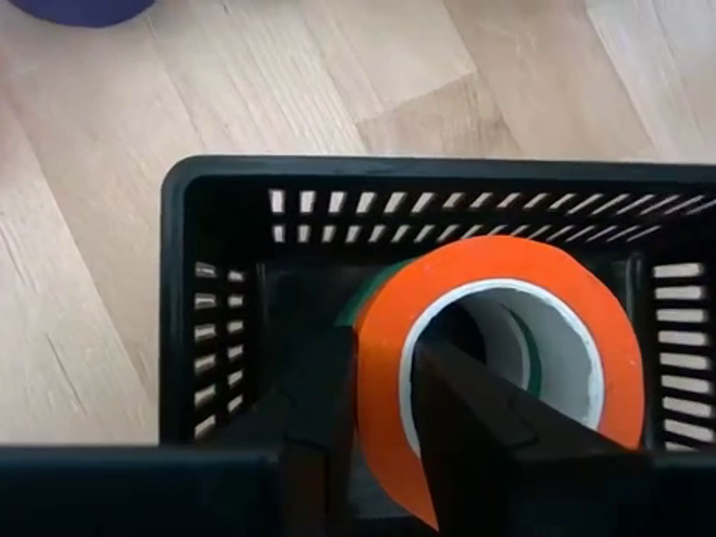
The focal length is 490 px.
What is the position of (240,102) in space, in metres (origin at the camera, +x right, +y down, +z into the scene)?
(-0.037, -0.052, 0.150)

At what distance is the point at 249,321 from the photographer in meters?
0.139

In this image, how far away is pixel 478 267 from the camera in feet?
0.317

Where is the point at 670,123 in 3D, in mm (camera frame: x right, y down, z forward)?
(111, -52, 174)

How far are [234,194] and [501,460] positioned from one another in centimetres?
7.1

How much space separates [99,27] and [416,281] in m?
0.129

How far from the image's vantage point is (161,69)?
147 mm

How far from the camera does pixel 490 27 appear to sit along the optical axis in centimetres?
16.6

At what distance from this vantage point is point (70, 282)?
0.138 metres

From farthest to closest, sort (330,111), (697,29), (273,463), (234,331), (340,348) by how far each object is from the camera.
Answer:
1. (697,29)
2. (330,111)
3. (234,331)
4. (340,348)
5. (273,463)

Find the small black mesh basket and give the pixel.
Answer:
(225, 224)

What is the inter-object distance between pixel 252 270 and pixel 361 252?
0.033m

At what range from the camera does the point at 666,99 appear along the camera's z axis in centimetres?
17.5

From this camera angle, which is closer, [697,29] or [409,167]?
[409,167]

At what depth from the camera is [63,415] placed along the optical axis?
134 mm

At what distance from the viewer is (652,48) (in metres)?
0.176

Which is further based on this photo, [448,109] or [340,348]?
[448,109]

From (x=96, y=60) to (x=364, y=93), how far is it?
0.274 feet
